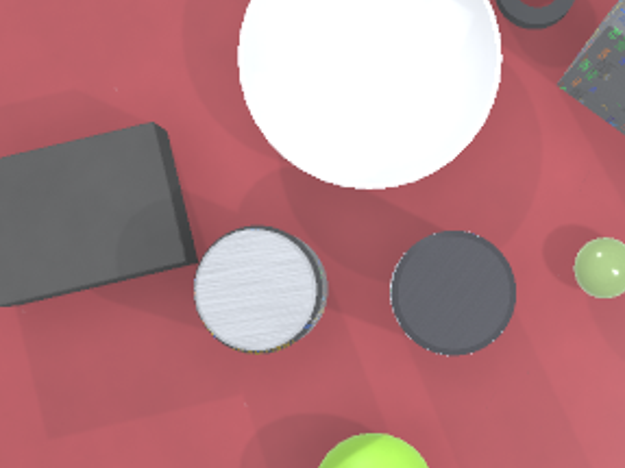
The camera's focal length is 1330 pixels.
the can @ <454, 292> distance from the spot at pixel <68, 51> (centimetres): 31.7
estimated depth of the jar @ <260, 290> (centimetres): 78.7
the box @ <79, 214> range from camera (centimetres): 84.5
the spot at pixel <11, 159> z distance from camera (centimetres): 84.8
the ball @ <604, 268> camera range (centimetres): 84.3
